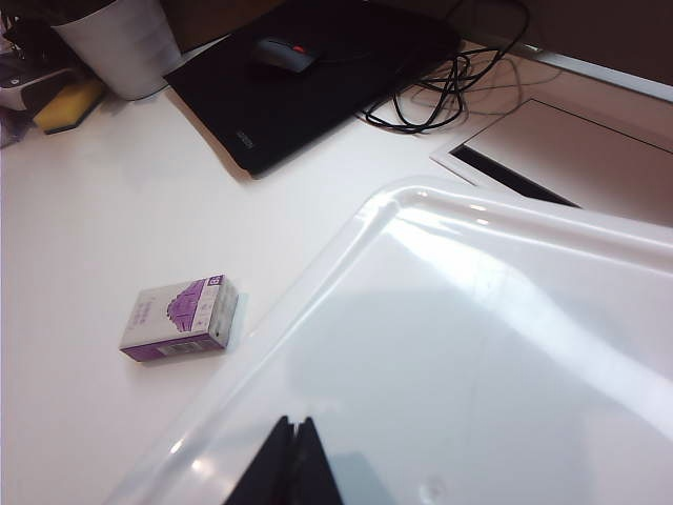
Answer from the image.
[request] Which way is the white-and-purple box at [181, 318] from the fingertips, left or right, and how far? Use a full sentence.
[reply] The TCP must translate sideways to align with the white-and-purple box at [181, 318], by 11.1 cm left.
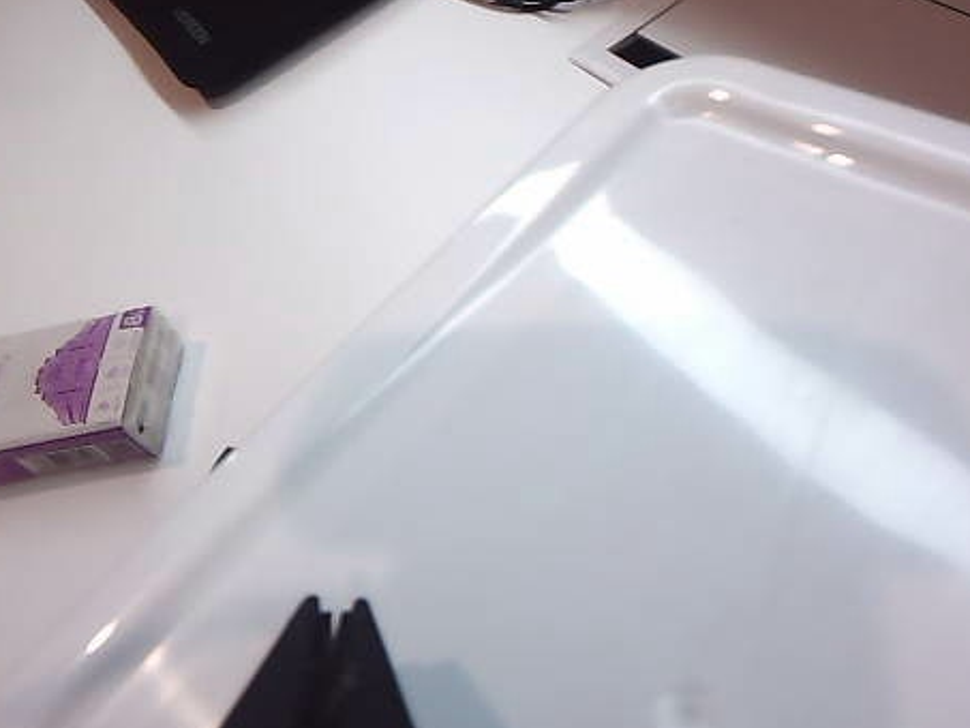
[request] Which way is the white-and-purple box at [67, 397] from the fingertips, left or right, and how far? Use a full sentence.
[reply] The TCP must translate sideways to align with the white-and-purple box at [67, 397], by 12.2 cm left.
